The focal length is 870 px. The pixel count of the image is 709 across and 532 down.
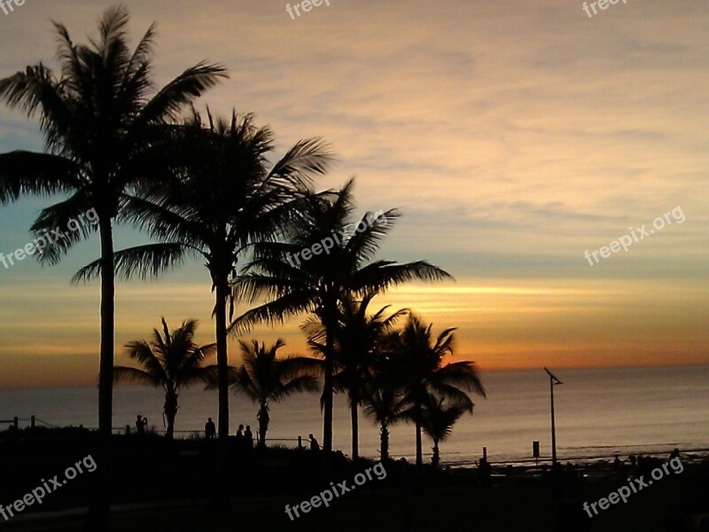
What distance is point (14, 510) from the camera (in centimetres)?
2255

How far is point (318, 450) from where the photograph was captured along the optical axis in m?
34.9

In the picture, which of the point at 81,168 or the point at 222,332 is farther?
the point at 222,332

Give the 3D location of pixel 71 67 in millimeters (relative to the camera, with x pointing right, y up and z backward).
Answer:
(-6035, 4222, -18625)

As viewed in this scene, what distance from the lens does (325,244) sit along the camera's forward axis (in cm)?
2773

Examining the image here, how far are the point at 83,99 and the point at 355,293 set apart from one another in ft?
41.8

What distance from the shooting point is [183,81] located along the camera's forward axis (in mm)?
18906

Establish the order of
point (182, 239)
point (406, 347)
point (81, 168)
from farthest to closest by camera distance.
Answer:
point (406, 347) > point (182, 239) > point (81, 168)

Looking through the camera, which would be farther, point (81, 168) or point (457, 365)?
point (457, 365)

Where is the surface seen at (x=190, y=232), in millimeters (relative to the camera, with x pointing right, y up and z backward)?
(-4192, 847, -22281)

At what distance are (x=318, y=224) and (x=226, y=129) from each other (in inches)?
229

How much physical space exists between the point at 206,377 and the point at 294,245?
62.0ft

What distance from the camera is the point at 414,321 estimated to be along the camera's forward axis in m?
39.5

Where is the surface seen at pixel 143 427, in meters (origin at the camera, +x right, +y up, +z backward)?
(-10.29, -7.87, -42.53)

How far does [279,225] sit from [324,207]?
488cm

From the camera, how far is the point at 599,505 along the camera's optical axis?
2495 cm

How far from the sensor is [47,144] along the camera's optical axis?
1867 cm

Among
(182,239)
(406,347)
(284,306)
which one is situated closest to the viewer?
(182,239)

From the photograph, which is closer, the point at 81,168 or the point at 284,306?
the point at 81,168

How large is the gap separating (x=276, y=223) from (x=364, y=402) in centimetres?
1890

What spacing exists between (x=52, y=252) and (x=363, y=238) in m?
11.2

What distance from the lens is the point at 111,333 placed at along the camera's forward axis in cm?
1902

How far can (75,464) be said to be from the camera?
27906 mm
